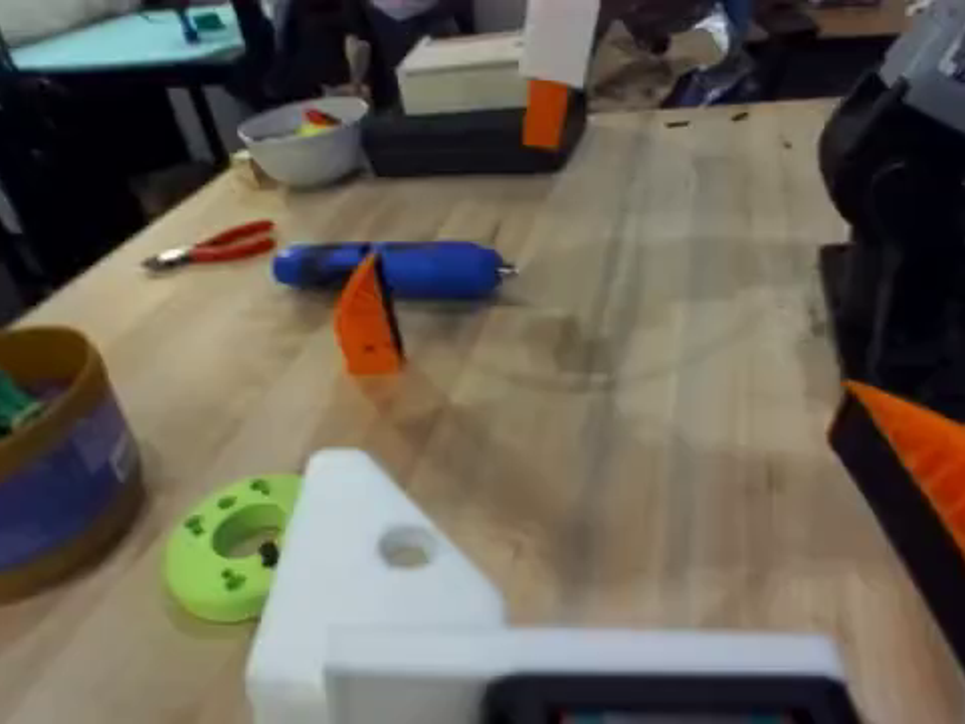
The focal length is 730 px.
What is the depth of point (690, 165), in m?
0.757
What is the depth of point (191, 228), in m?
0.813
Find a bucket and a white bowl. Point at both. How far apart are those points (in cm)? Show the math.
Bucket: at (1, 519), depth: about 36.0 cm
White bowl: at (304, 161), depth: about 81.8 cm
Offset across the image: about 30.7 cm
Depth offset = 81.8 - 36.0 = 45.8 cm
Total distance = sqrt(offset across the image^2 + depth offset^2) = sqrt(30.7^2 + 45.8^2) = 55.1 cm
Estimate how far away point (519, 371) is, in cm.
50.5
